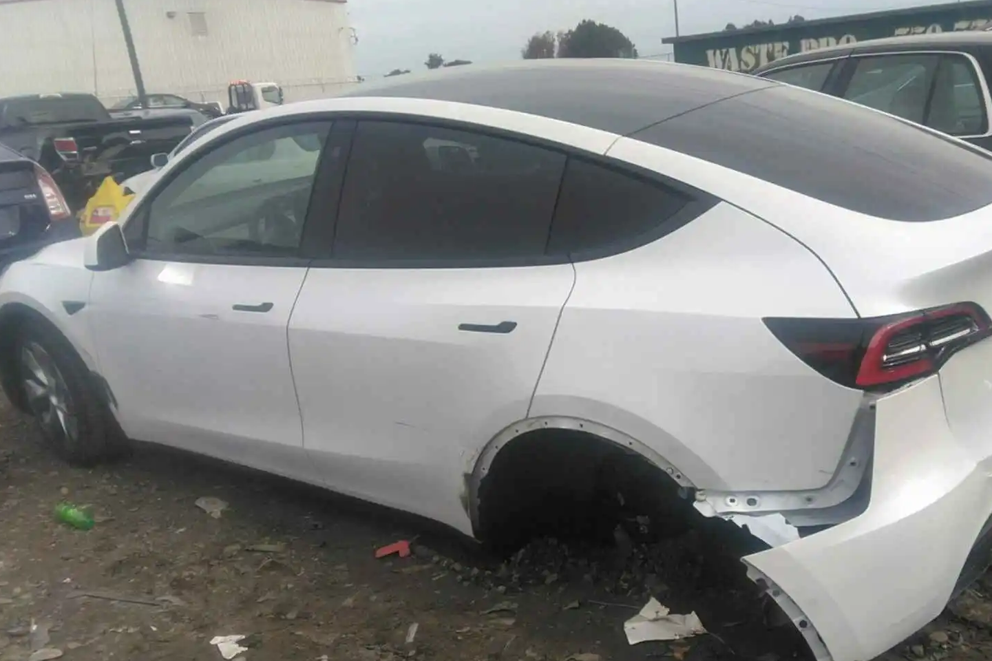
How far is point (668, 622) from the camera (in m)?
3.008
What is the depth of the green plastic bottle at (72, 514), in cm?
420.3
